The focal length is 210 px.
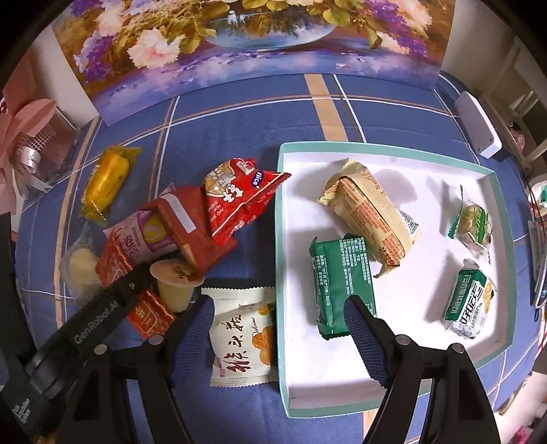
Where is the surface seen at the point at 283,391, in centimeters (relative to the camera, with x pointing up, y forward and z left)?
(-11.7, 13.1, -0.5)

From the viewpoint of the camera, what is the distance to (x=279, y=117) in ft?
0.705

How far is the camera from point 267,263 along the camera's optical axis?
0.589 feet

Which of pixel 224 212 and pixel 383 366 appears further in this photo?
pixel 224 212

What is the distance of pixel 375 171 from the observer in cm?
18.9

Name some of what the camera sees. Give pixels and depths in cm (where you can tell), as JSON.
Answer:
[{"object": "jelly cup", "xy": [174, 283], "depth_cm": 14.6}, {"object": "pink bouquet", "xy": [30, 132]}, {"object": "green packet", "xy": [342, 279], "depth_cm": 14.5}, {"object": "flower painting", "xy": [259, 44]}, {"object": "white packet", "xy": [239, 331], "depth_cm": 15.2}, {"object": "white tray", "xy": [279, 239], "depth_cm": 15.5}]

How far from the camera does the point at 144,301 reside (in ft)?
0.484

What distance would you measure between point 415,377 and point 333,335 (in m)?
0.097

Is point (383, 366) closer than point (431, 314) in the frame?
Yes

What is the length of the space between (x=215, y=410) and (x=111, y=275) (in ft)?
0.542

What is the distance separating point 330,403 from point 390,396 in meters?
0.132

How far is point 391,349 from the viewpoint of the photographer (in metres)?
0.064

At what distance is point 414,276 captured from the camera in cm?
16.5

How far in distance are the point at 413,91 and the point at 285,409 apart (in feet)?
1.447

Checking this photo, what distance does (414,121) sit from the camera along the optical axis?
0.206 m

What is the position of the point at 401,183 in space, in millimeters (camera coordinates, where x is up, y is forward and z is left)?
(59, 185, -129)

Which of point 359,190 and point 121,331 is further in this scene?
point 121,331

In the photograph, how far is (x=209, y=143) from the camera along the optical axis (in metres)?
0.213
